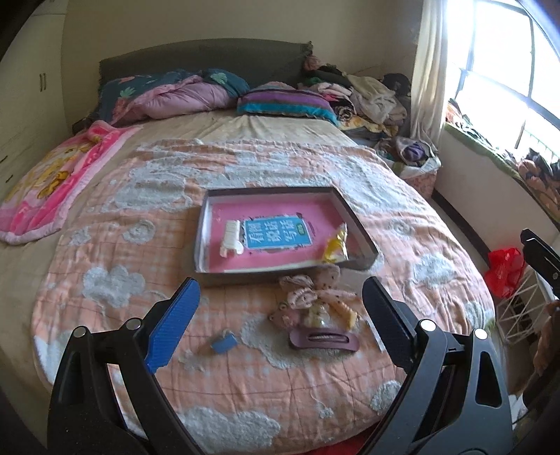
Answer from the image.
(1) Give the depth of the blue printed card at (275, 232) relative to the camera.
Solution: 41.5 centimeters.
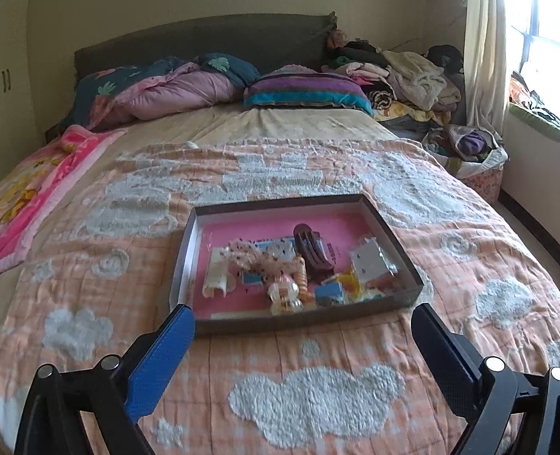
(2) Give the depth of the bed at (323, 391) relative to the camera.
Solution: 23.6 centimeters.
